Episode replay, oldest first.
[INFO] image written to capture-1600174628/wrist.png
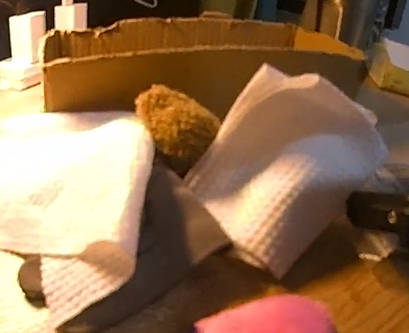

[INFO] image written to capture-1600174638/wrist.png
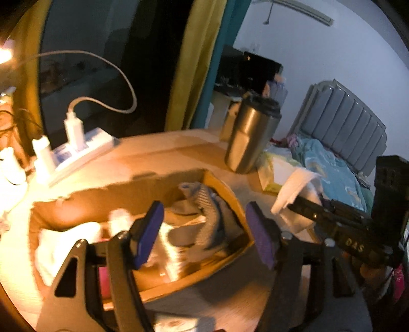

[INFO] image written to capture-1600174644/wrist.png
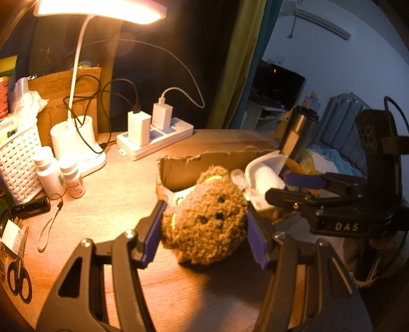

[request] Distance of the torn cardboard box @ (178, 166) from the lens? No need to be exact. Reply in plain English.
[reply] Somewhere near 22 cm.
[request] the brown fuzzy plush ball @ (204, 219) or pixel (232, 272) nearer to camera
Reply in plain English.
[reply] The brown fuzzy plush ball @ (204, 219).
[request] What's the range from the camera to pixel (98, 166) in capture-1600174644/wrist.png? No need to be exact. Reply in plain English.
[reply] Maybe 23 cm.
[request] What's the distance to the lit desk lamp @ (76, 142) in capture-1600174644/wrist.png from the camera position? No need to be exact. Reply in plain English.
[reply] I'd estimate 20 cm.
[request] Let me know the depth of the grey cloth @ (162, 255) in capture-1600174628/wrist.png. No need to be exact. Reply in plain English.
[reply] I'd say 15 cm.
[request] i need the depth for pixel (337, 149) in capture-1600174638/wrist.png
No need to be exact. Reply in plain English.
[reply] It's roughly 148 cm from the lens.
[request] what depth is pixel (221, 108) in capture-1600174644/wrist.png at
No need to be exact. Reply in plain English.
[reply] 89 cm from the camera.
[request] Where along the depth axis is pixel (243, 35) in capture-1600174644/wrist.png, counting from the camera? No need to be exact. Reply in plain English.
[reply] Its depth is about 62 cm.
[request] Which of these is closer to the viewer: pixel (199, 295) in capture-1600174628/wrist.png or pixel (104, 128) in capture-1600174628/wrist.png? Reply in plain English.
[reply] Pixel (199, 295) in capture-1600174628/wrist.png sits closer.
